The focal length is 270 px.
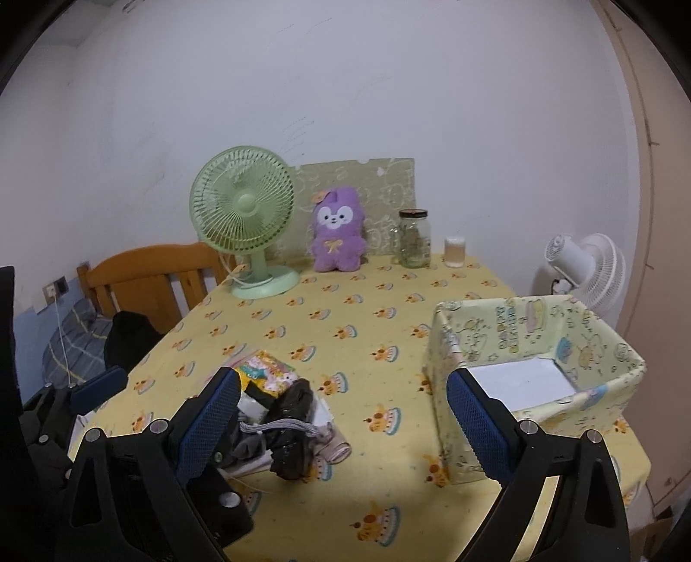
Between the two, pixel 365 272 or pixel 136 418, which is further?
pixel 365 272

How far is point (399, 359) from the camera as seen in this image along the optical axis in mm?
343

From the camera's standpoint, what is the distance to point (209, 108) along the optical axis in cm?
59.2

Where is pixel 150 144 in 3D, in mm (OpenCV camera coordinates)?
(-673, -531, 634)

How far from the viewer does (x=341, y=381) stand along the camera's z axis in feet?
1.039

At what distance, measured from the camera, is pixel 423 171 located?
65.7 cm

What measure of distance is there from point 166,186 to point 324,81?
608 mm

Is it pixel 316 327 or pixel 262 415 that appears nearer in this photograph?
pixel 262 415

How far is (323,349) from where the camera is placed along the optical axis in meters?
0.381

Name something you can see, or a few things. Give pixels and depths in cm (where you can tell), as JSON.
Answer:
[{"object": "yellow-green patterned fabric box", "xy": [535, 342], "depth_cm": 26.4}, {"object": "white fan", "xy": [582, 268]}]

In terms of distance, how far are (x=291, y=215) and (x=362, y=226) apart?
10.36 inches

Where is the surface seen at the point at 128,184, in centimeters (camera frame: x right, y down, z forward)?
(-81.1, -42.3, 69.2)

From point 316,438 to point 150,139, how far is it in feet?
3.368

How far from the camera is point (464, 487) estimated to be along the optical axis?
16.6 centimetres

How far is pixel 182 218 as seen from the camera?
2.442ft

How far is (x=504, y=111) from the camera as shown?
540mm

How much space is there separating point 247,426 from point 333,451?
7.8 centimetres
